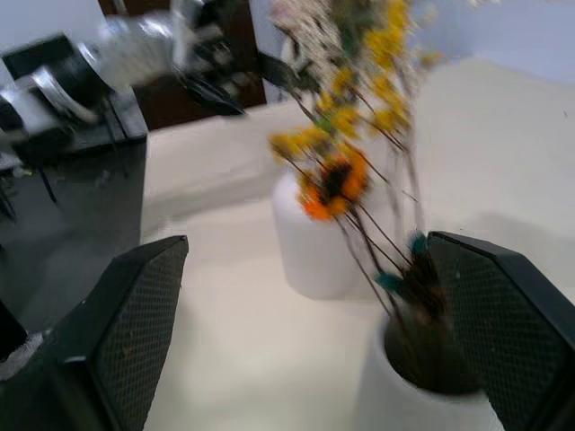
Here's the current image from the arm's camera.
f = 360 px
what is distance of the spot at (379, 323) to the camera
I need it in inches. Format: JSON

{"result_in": 6.6}

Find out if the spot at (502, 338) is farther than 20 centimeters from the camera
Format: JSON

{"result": false}

